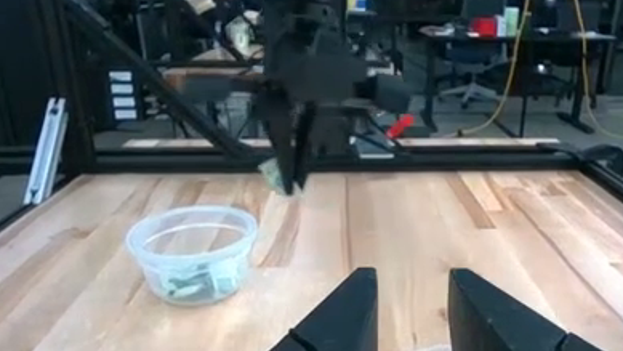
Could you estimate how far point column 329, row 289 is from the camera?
45.1 centimetres
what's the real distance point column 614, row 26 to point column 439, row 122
166.0 centimetres
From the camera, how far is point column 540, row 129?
351.1 centimetres
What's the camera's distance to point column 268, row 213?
62.0 centimetres
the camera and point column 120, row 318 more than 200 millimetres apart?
yes
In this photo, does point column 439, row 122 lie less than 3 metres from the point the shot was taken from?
no
